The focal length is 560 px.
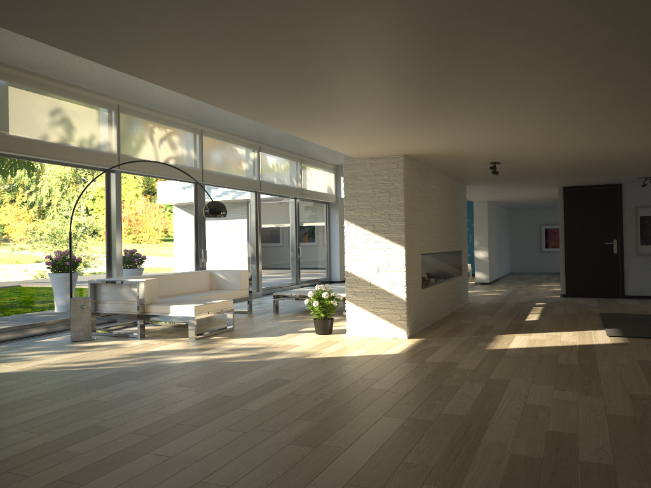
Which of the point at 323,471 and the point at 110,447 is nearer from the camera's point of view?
the point at 323,471

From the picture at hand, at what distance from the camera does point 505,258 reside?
1626cm

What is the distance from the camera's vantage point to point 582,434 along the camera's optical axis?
9.67 feet

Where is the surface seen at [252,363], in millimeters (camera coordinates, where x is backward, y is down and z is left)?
(-4854, 1094, 632)

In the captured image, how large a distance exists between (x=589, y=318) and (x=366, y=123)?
4656mm

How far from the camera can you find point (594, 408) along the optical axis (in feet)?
11.1

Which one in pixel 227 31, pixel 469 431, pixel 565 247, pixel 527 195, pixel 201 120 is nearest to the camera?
pixel 227 31

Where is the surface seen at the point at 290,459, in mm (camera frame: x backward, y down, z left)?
(-2681, 1058, 165)

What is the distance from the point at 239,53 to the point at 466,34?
1.07 meters

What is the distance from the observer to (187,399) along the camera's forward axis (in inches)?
148

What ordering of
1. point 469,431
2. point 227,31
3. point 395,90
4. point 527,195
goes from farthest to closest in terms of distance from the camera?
point 527,195, point 395,90, point 469,431, point 227,31

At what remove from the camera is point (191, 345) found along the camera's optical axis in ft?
19.1

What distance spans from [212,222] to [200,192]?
620 millimetres

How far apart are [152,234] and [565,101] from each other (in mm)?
6247

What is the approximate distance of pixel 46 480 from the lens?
248cm

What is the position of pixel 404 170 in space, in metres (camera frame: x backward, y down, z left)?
(-5.98, -0.70, -0.83)

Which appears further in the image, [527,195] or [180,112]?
[527,195]

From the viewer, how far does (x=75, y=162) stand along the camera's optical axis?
7.00 metres

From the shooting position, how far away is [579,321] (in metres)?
6.97

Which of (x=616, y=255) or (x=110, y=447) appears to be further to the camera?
(x=616, y=255)

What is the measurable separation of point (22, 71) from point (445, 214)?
549 cm

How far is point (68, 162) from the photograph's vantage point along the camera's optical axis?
22.7 ft

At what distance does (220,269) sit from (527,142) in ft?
20.0
